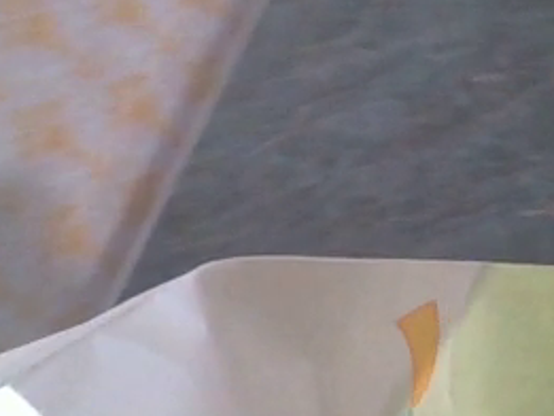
Of the spot at pixel (389, 158) and the spot at pixel (149, 364), nearest the camera position is the spot at pixel (149, 364).
The range from the camera to the spot at pixel (453, 68) is 59 centimetres.
distance from the spot at pixel (90, 274) to the spot at pixel (300, 32) is roughly 30 centimetres
As the crow flies, the spot at pixel (408, 185) to the spot at pixel (149, 364) is 49 centimetres.
Of the spot at pixel (300, 32) and the spot at pixel (408, 185), the one farther from the camera is the spot at pixel (300, 32).
Relative to the camera, the spot at pixel (90, 274) sits at a depth of 80 centimetres.
